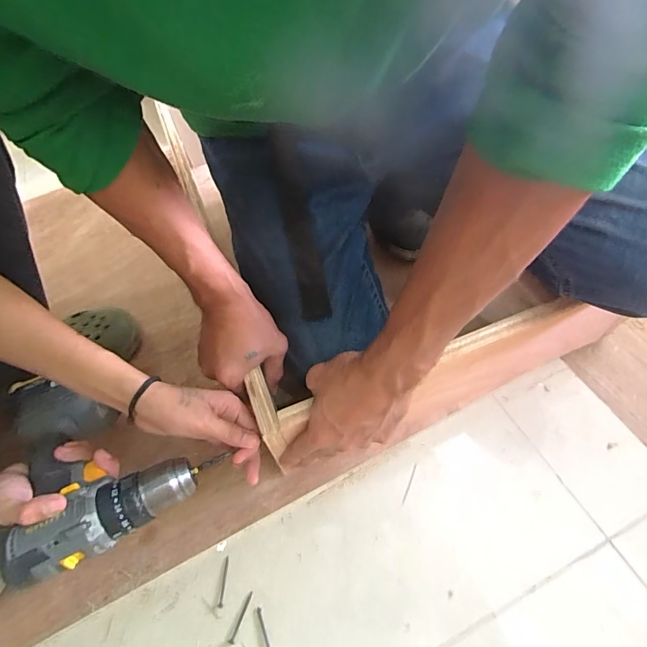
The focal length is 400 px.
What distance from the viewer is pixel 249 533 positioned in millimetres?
479

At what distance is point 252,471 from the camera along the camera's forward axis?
0.400 metres

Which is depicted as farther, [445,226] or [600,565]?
[600,565]

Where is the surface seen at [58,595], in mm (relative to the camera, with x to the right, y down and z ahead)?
(-303, 311, 456)

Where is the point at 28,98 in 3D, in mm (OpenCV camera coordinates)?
(-190, -145, 257)

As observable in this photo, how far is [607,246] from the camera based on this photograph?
343mm

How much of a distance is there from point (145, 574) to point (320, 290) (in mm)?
383

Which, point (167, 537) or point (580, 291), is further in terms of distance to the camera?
point (167, 537)

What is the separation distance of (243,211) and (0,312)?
0.256 m

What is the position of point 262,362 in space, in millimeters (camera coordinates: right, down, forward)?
(-67, 43, 433)

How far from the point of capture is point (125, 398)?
14.71 inches

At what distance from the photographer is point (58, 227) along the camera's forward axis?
2.726ft

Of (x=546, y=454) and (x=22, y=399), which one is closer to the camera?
(x=22, y=399)

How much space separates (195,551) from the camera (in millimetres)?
470

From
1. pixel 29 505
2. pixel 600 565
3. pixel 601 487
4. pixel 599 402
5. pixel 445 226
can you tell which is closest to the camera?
pixel 445 226

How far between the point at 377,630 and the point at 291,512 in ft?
0.492

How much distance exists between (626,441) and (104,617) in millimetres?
653

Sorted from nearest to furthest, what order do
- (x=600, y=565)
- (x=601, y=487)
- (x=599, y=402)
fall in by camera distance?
(x=600, y=565), (x=601, y=487), (x=599, y=402)

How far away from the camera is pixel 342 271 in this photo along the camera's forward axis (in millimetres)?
460

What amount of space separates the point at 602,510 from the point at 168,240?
55.8 centimetres

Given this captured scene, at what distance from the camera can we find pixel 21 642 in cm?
43.7

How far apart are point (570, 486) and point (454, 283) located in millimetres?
367

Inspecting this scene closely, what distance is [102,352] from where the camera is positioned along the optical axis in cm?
38.3
